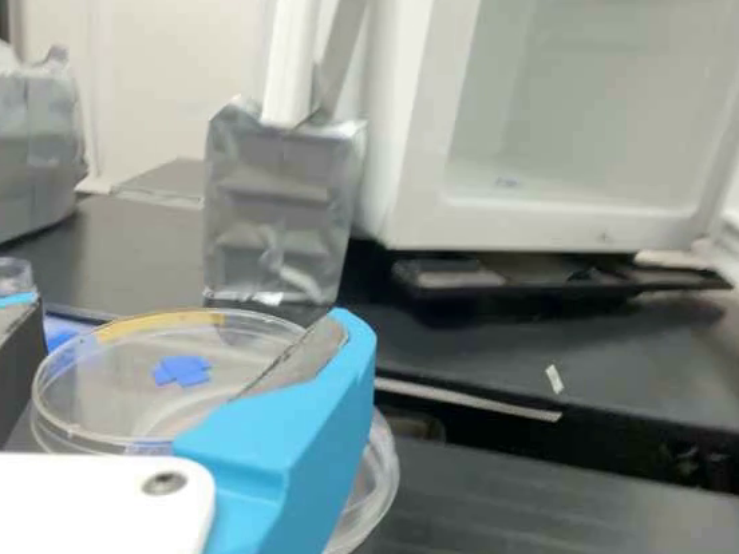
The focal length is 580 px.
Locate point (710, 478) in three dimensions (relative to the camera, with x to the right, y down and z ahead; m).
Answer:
(0.180, 0.107, 0.319)

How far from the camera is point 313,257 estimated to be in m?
0.375

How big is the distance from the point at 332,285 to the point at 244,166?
0.095 meters

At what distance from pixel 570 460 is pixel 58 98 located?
1.426 ft

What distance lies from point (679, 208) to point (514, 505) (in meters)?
0.394

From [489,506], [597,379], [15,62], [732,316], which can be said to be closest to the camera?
[489,506]

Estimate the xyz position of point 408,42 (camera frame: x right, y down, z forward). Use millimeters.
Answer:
(24, -143, 354)

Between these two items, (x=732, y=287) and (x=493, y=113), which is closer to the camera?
(x=732, y=287)

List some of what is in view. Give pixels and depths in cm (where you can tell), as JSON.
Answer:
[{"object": "white cabinet", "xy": [562, 226], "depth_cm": 45.0}, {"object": "clear lid", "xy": [114, 398]}]

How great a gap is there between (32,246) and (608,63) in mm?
539

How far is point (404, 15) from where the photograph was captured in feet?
1.163

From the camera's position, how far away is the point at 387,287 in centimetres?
42.9

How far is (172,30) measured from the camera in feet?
3.405

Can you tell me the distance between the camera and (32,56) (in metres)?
1.074

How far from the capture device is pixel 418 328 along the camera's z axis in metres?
0.372

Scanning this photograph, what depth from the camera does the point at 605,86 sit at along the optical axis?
1.924 ft

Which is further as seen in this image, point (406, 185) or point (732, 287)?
point (732, 287)

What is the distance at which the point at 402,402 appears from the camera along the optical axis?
32.3 cm
